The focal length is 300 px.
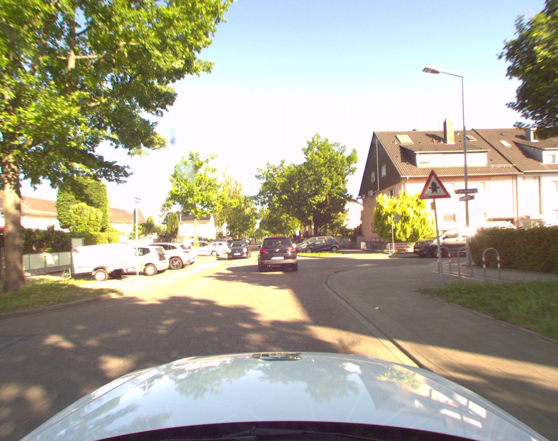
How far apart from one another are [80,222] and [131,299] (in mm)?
20100

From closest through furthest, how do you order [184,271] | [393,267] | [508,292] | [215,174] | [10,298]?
[508,292], [10,298], [393,267], [184,271], [215,174]

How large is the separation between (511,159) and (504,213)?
17.5ft

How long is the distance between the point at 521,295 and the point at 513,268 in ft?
19.7

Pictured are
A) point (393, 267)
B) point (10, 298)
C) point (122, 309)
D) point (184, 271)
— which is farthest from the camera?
point (184, 271)

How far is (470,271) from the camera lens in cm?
1104

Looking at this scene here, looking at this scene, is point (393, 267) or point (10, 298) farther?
point (393, 267)

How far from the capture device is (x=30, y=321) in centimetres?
598

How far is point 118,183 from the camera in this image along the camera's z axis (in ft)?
43.1

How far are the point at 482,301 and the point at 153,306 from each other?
23.5ft

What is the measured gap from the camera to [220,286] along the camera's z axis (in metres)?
10.0

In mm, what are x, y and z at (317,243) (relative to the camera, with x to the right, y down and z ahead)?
(3812, 2346, 30589)

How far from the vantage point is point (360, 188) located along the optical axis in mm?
39233

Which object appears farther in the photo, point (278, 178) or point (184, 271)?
point (278, 178)

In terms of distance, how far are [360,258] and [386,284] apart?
12.7 meters

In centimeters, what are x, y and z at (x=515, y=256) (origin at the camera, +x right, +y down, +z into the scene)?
(869, 132, 1131)

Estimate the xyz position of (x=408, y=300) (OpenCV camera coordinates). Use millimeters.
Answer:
(2883, 1777, 6747)

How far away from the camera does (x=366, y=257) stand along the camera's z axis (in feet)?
73.9

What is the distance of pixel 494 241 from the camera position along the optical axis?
1217cm

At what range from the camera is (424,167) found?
28862 millimetres

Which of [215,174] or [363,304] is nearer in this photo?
[363,304]

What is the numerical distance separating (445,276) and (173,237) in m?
32.1

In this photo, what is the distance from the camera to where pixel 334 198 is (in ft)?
131
